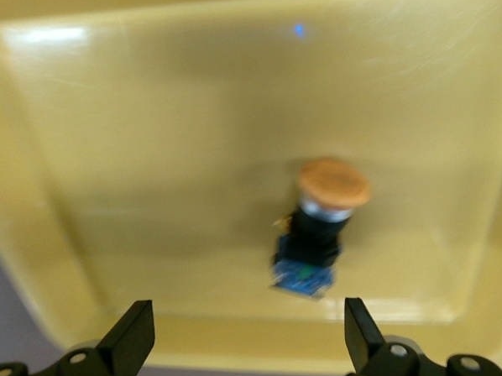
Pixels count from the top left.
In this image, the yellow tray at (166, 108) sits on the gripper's left.
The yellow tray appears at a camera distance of 17.8 cm.
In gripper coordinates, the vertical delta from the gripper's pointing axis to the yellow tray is 10.0 cm up.
